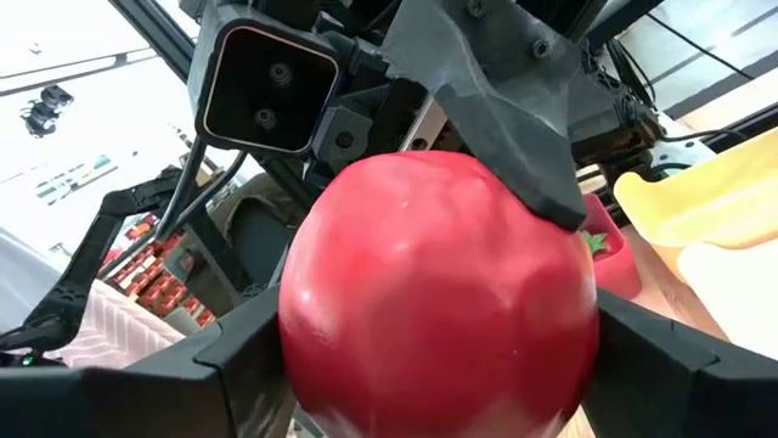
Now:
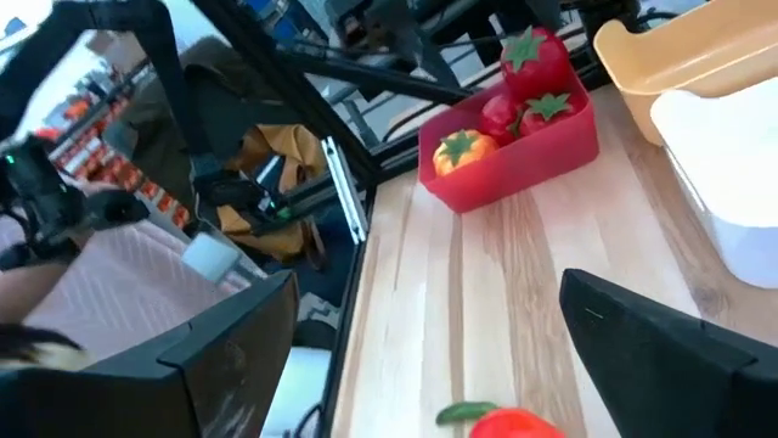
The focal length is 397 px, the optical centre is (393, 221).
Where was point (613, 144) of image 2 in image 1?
[648, 283]
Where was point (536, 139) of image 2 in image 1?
hidden
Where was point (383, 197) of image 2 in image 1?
hidden
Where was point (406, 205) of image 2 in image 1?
hidden
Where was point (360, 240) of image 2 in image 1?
hidden
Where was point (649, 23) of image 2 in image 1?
[665, 172]
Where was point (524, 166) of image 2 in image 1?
hidden
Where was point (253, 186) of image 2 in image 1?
hidden
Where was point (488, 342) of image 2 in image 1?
out of view
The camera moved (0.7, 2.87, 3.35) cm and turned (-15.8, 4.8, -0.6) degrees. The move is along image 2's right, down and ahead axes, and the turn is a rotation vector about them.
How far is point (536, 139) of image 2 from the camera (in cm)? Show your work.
Same point in image 1: hidden, so can't triangulate
Estimated depth ≈ 38.1 cm
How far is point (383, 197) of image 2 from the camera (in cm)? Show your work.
Same point in image 1: hidden, so can't triangulate
Estimated depth ≈ 58.8 cm
